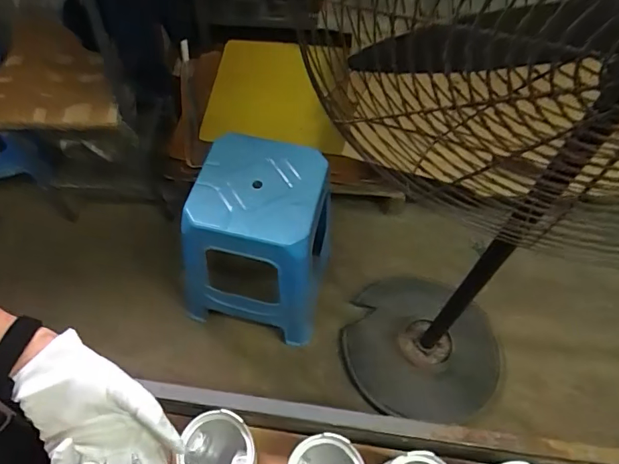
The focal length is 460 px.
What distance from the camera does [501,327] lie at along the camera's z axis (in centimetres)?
139.3

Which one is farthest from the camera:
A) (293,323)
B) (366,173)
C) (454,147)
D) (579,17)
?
(366,173)

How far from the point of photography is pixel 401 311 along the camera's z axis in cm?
130.3

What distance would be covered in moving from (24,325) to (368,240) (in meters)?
1.211

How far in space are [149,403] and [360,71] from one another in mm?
448

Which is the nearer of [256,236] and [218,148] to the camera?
[256,236]

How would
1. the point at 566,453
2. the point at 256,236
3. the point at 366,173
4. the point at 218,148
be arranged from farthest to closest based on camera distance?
1. the point at 366,173
2. the point at 218,148
3. the point at 256,236
4. the point at 566,453

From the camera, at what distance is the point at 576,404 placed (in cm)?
125.6

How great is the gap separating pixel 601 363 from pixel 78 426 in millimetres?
1354

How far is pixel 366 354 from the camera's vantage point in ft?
4.175

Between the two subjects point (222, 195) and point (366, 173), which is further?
point (366, 173)

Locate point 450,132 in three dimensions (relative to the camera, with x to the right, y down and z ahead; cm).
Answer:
(18.9, -13.7, 66.3)

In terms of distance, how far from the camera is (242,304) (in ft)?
3.762

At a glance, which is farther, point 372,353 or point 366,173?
point 366,173

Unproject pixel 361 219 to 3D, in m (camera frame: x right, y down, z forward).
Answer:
(0.160, -0.039, 1.529)

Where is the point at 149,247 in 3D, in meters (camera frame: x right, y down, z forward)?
(-0.511, 0.049, 1.403)

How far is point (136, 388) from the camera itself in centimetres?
38.8

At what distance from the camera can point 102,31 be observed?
2.784 feet

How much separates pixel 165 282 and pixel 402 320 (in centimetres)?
69.3

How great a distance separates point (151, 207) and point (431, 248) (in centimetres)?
89.7

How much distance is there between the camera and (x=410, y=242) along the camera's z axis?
1.495 metres

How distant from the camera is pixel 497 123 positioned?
2.079ft

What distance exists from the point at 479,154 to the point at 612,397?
932 millimetres
